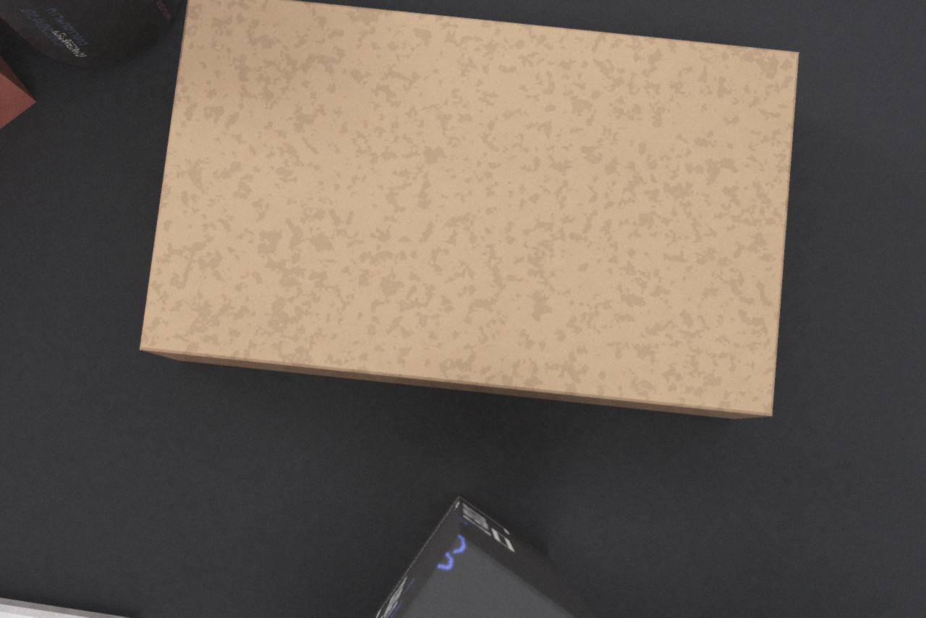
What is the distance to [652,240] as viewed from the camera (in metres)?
0.342

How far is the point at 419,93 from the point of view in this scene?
1.137ft

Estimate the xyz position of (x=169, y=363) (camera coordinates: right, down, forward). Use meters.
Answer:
(-0.100, 0.019, 0.385)

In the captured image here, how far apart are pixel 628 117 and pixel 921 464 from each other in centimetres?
15.6

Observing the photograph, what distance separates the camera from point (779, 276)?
0.341 m

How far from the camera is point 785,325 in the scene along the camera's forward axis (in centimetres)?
38.8

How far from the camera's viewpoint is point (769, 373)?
1.106ft

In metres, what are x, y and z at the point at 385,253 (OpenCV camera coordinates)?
(-0.023, -0.017, 0.341)

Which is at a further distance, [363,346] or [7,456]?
[7,456]

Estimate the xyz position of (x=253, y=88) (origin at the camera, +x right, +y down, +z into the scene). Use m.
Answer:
(-0.064, -0.067, 0.347)

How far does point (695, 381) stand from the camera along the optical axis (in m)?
0.337

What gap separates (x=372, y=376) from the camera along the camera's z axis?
353 mm

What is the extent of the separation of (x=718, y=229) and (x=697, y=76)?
0.048m

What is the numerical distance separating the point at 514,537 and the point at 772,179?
0.134m

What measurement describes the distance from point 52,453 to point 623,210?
0.206 metres

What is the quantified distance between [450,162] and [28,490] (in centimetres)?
18.0

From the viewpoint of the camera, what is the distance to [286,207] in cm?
34.2

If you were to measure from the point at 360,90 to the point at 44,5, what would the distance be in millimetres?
96

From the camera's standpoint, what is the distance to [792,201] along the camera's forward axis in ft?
1.288

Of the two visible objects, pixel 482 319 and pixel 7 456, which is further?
pixel 7 456

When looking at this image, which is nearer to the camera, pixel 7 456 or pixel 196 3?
pixel 196 3
